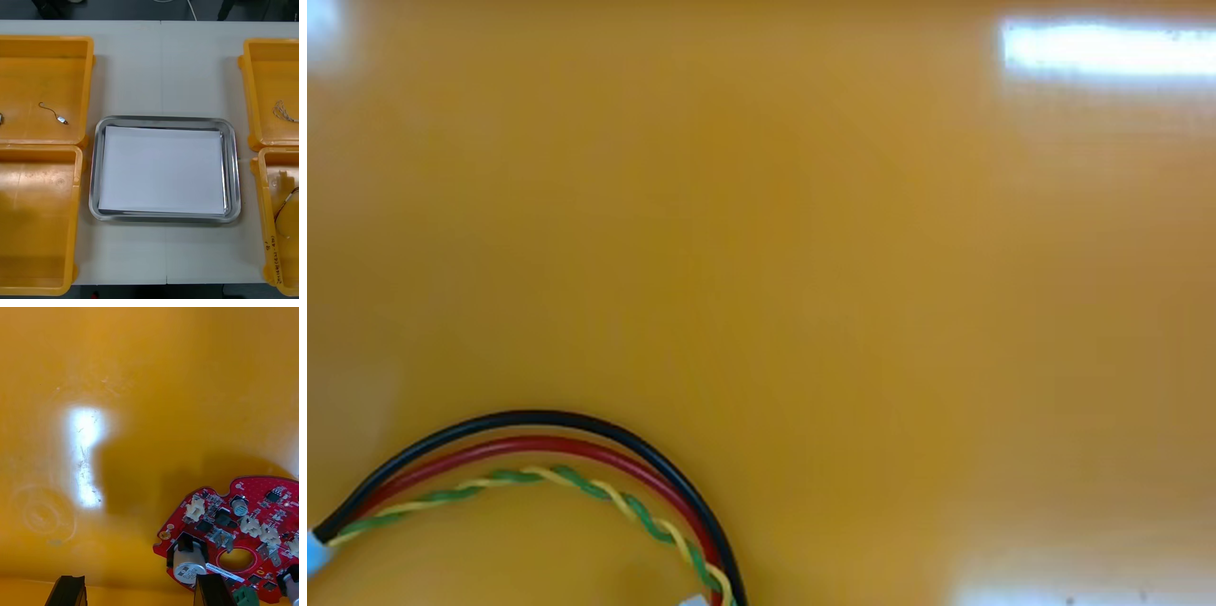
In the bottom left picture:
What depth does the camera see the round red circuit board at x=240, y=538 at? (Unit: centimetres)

12.3 centimetres

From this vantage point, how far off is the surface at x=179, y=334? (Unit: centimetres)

10.5 centimetres

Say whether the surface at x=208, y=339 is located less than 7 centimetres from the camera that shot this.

no

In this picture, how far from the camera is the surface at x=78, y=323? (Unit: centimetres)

10.4 centimetres

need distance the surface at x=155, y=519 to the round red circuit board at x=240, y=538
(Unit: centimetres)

4.5 centimetres

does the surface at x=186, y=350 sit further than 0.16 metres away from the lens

no

